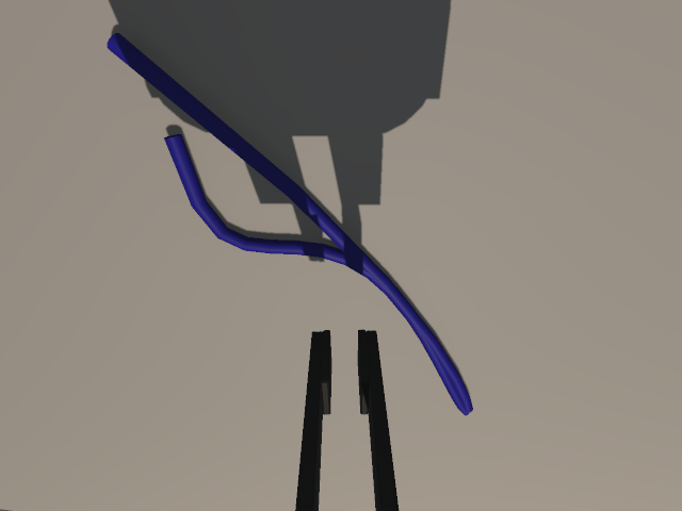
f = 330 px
> Quick sanity check: is point (107, 145) closer than 5 cm to the end effector tips? (Y/N)
N.
> Relative to my gripper, is point (104, 218) on the left or the right?
Left.
> how far is point (581, 267) away from the gripper tips
(Unit: centimetres)
Roughly 10.8 cm.
